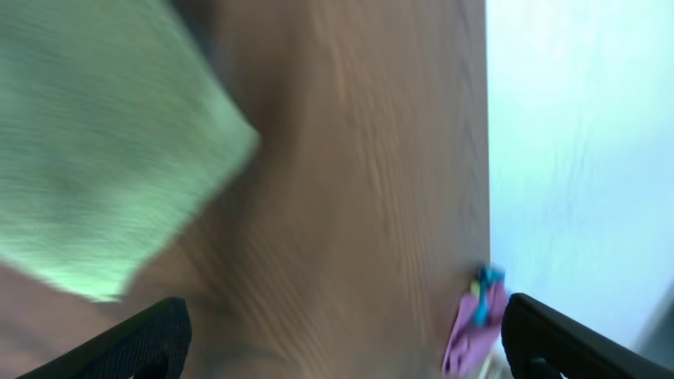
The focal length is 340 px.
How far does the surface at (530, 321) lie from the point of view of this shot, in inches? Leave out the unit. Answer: 3.2
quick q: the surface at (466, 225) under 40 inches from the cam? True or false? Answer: true
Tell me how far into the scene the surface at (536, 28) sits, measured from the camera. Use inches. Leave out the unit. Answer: 19.9
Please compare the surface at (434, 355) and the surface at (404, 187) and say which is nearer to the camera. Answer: surface at (404, 187)
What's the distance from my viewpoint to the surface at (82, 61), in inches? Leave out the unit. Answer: 5.0
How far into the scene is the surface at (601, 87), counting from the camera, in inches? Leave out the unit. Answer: 20.6
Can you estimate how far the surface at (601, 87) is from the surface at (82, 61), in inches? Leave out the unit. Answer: 25.5
